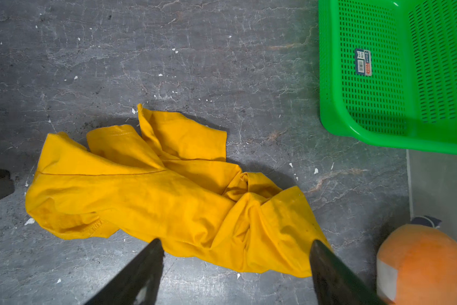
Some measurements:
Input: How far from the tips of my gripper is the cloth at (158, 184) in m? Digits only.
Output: 0.189
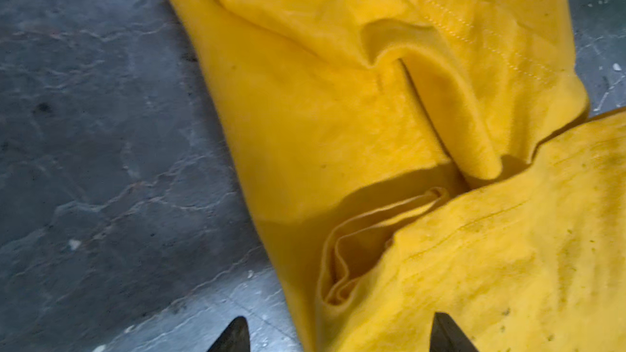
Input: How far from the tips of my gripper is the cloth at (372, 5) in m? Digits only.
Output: 0.113
